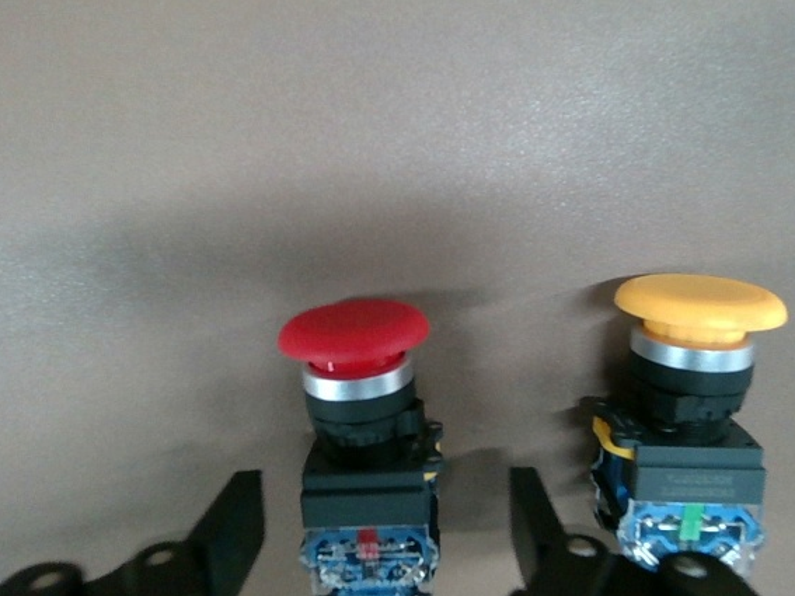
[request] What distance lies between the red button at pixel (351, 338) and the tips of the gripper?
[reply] Right now, the red button at pixel (351, 338) is 56 mm from the gripper tips.
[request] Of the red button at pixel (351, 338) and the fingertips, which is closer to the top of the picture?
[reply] The red button at pixel (351, 338) is nearer the top of the picture than the fingertips.
